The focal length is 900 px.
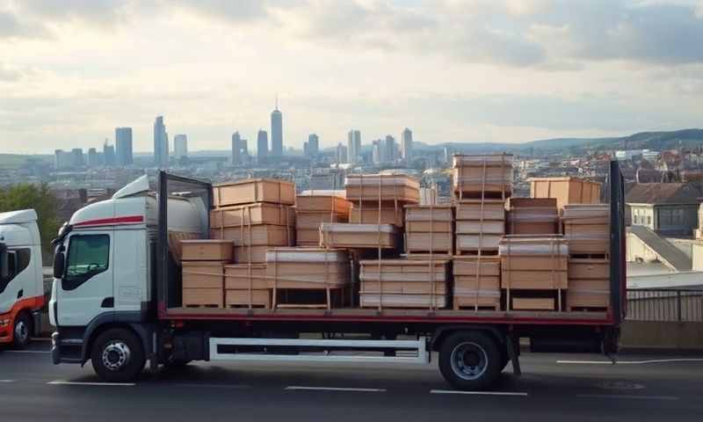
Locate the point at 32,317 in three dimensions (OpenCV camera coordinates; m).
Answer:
(-7.49, 2.50, 21.20)

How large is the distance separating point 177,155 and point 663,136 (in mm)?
37510

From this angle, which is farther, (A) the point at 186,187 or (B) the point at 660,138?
(B) the point at 660,138

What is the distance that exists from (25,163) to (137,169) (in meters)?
22.8

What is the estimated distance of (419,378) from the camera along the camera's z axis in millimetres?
15109

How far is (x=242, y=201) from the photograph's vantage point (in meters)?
15.3

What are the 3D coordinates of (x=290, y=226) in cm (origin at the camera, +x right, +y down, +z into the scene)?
(-105, 26, 1555)

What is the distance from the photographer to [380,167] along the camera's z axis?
91.9 ft

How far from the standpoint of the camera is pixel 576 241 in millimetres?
13719

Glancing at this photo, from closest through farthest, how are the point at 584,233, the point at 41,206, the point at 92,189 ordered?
the point at 584,233 → the point at 92,189 → the point at 41,206

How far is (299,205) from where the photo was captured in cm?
1537

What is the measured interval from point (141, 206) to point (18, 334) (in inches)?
296

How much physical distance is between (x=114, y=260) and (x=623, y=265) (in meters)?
8.05

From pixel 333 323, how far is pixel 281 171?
1643 centimetres

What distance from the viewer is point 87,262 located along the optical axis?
15.0m

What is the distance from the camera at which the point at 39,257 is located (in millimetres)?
21047

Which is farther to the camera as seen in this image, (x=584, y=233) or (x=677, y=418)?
(x=584, y=233)

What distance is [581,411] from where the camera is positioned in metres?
12.0

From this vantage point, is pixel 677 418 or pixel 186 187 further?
pixel 186 187

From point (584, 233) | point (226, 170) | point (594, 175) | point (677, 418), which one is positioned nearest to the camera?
point (677, 418)

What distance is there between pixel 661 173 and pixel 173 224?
6052 centimetres

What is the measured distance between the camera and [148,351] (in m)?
14.6

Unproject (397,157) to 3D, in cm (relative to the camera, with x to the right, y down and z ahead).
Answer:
(217, -250, 4256)
